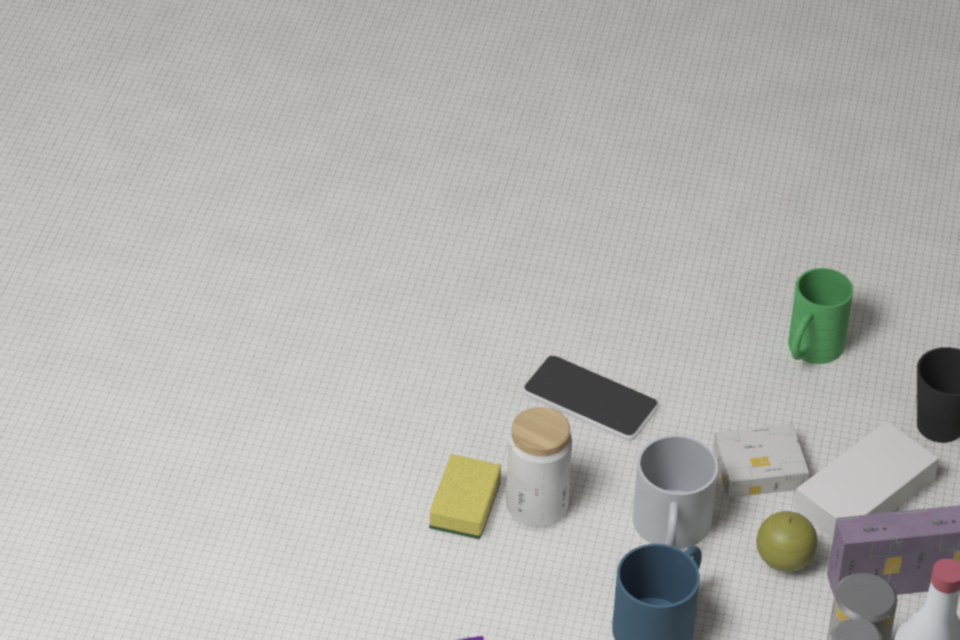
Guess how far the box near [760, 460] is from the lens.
3.22 m
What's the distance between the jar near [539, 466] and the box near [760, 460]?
0.28 m
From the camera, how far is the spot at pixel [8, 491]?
3.20 m
